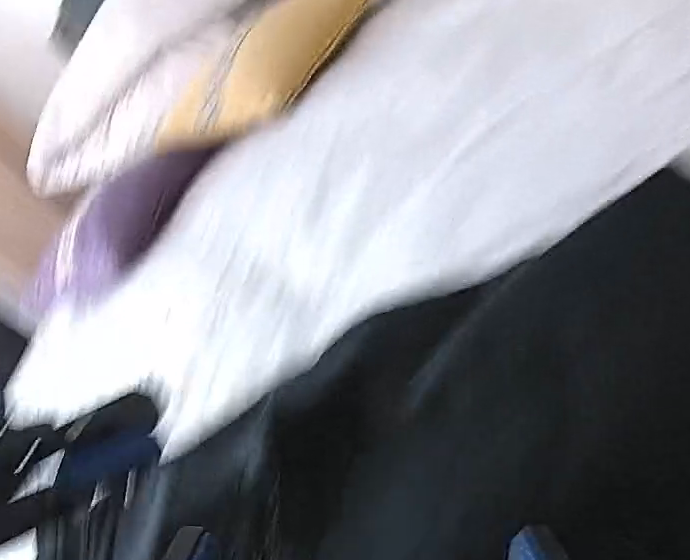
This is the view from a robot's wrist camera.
The image puts the point at (59, 209) at a depth of 233.5 cm.
The distance from the camera to the point at (189, 213) minus the distance to the black pants located at (610, 489) comes out to 78.5 cm.
Taking depth into account, the point at (50, 156) and the point at (50, 347) are 75.5 cm apart.
The range from the camera to the point at (50, 156) is 167.4 cm.
In the real scene, the black pants located at (610, 489) and the point at (533, 163) are separated by 24.5 cm, point to point.
